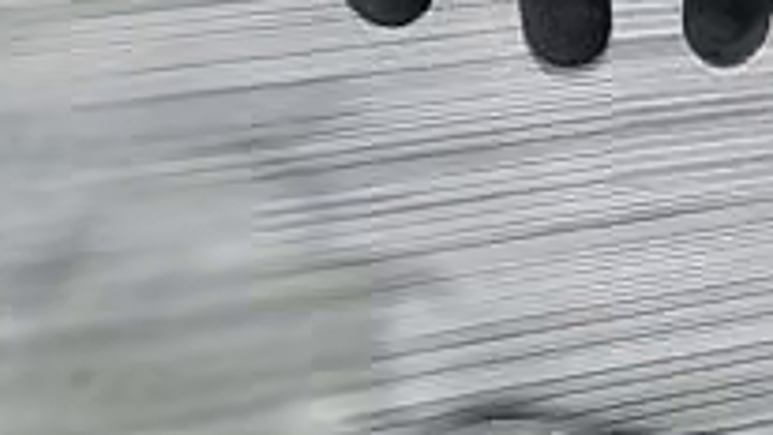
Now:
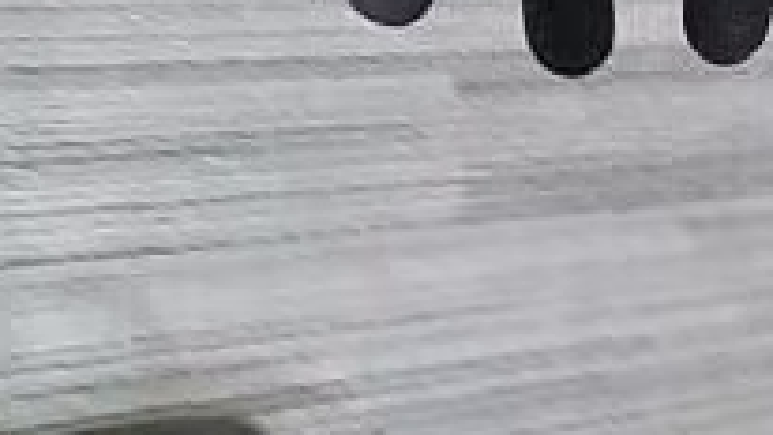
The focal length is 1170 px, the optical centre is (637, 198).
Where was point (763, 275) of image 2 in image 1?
out of view
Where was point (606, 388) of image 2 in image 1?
out of view
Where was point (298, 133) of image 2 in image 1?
[712, 105]
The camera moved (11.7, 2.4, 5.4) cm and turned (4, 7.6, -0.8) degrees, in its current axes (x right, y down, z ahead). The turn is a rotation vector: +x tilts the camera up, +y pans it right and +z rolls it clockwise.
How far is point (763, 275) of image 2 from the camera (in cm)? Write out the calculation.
Match in image 1: out of view, so can't triangulate
Depth by eye ≈ 61.4 cm
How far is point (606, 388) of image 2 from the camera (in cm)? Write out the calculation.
Match in image 1: out of view, so can't triangulate
Depth by eye ≈ 57.4 cm
